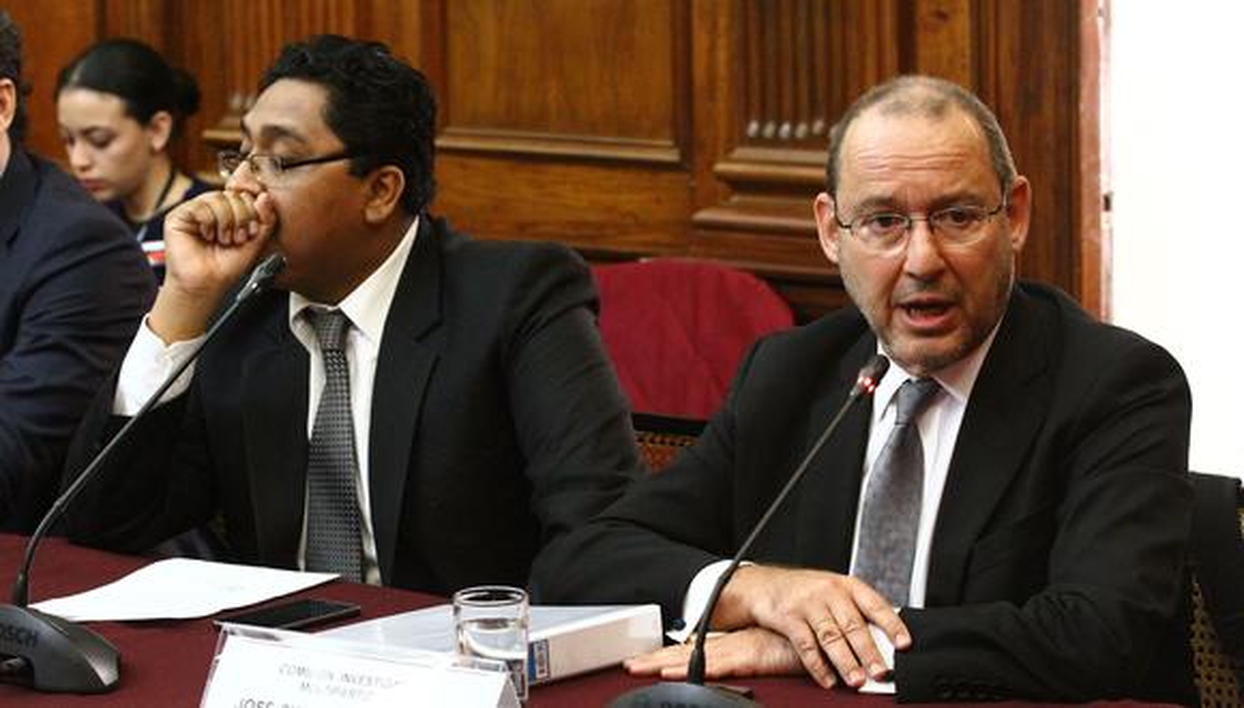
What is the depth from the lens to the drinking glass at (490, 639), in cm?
334.8
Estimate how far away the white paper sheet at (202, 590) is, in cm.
412.1
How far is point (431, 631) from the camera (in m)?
3.540
